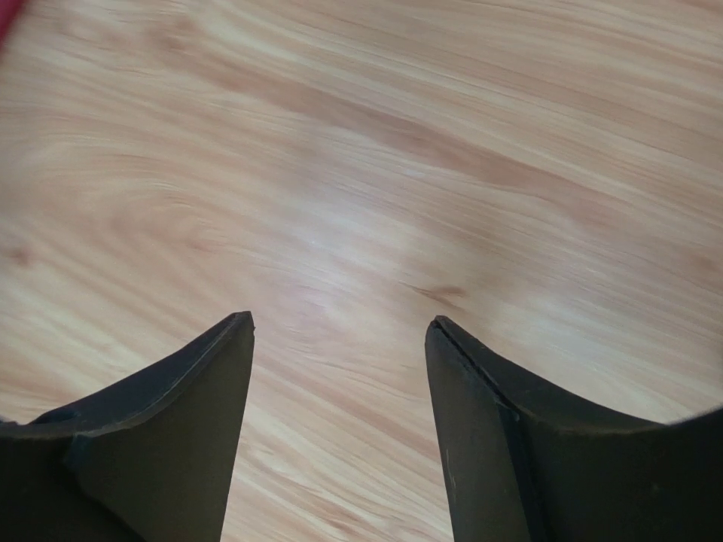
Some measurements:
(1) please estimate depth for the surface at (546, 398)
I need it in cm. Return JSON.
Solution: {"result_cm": 8.4}
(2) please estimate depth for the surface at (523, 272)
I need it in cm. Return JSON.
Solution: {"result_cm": 22.7}
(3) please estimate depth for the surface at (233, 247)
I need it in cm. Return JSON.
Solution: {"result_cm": 26.0}
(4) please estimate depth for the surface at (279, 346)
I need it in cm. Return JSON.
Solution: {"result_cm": 26.1}
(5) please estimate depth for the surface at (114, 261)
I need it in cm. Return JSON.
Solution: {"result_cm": 27.9}
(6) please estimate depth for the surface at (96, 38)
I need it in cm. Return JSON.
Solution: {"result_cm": 26.2}
